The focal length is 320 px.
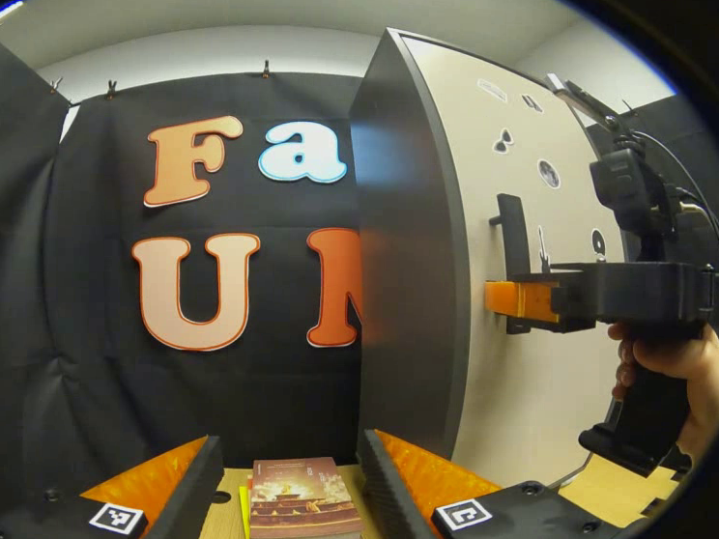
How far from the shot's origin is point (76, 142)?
56.2 cm

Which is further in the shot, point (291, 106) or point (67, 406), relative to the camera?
point (291, 106)

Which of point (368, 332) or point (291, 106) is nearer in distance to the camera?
point (368, 332)

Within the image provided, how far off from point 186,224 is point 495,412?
0.74 m

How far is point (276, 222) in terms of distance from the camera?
2.334 ft

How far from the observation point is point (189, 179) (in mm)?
671

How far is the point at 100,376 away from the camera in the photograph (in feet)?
1.74

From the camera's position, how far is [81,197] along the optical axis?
564 millimetres

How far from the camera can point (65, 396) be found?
1.466ft

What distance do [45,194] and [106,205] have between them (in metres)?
0.23

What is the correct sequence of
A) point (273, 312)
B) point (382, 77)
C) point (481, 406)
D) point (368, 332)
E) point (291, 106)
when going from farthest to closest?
point (291, 106) > point (273, 312) > point (368, 332) > point (382, 77) > point (481, 406)

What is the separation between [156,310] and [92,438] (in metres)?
0.48

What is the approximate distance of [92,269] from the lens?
0.57 m

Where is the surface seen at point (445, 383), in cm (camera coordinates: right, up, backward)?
(9.3, -12.8, -29.1)

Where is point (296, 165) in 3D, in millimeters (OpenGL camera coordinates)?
(-150, 309, -751)

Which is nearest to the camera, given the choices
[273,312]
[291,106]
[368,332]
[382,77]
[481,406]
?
[481,406]

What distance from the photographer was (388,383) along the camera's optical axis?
0.44 meters

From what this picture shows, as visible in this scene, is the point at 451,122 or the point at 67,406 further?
the point at 67,406

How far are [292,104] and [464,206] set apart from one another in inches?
29.02

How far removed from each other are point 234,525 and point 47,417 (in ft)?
1.85

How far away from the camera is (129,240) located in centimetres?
61.1

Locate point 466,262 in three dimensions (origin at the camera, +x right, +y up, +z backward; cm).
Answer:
(10.6, 1.0, -29.3)

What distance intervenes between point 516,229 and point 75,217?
0.94 metres
